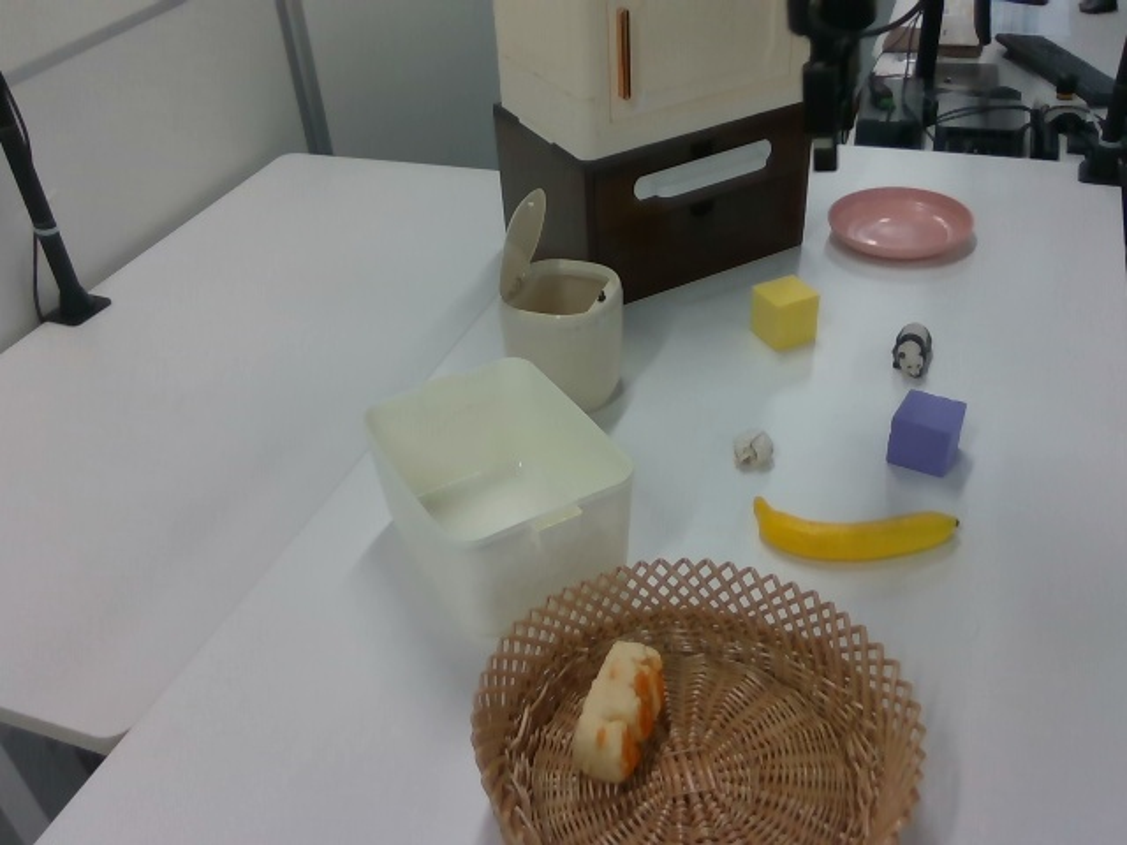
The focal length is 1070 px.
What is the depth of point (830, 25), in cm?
89.1
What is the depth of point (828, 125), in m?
0.908
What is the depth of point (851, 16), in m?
0.887
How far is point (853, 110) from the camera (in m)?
1.009
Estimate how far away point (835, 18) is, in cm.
88.7
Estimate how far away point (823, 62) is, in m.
0.897
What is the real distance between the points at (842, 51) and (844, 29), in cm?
3.1
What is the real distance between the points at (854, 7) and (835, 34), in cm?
2.5
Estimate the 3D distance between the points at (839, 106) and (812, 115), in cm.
2.3
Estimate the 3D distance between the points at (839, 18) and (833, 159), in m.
0.120
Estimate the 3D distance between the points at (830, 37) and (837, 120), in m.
0.068
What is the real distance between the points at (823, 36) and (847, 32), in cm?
2.0
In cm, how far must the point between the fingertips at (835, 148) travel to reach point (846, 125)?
4.2
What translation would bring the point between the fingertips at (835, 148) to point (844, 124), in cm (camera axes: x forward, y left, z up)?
2.6, -1.5, 3.0
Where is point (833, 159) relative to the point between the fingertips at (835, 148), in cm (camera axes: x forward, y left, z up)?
-4.4, 1.3, -2.1
